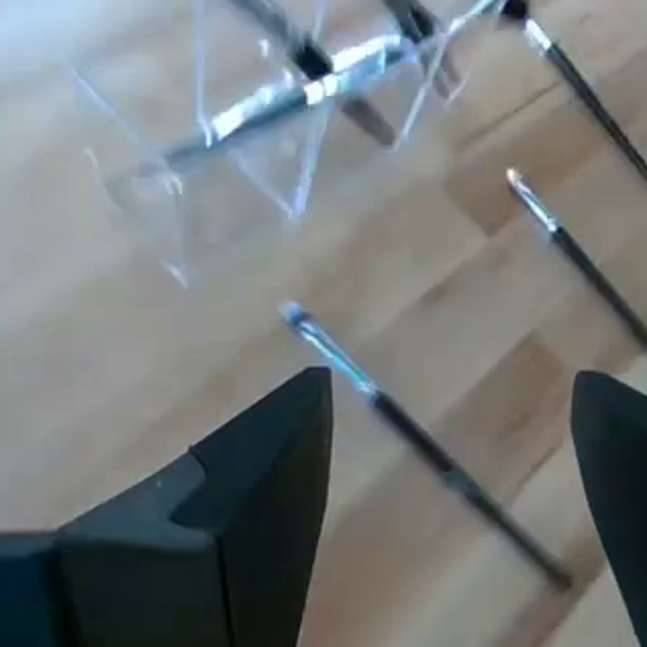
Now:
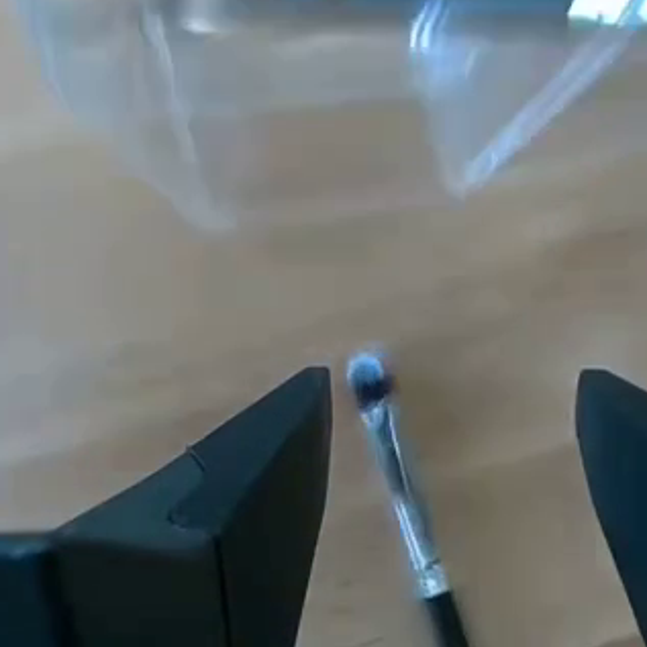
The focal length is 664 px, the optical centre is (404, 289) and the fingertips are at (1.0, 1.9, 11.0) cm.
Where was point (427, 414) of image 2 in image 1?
[331, 321]
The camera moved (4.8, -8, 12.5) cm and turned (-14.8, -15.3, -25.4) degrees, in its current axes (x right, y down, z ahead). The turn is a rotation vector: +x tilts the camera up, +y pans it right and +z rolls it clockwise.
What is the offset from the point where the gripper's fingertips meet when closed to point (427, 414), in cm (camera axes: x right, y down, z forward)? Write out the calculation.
In image 1: (331, 321)
Lens distortion: small
Corrected for the turn = (331, 321) rotated by (14.8, 15.3, 25.4) degrees = (537, 156)
Parallax in y = 156 - 414 = -258 px
Pixels from centre = 156 - 289 = -133 px
Depth = (focal length × move down - pixels from centre × move ahead) / parallax = (664 × (-8) - (-133) × 12.5) / (-258) = (-5312 - (-1662.5)) / (-258) = -3649.5 / (-258) = 14.1 cm
Right of the camera = (x - centre x) × depth / focal length = (427 - 404) × 14.1 / 664 = 0.5 cm
Down from the camera = (y - centre y) × depth / focal length = (414 - 289) × 14.1 / 664 = 2.7 cm
Offset = (right, down, depth) - fingertips = (0.5, 2.7, 14.1) - (1.0, 1.9, 11.0) = (-0.5, 0.8, 3.1) cm
If I closed now, would that point be between the fingertips? no
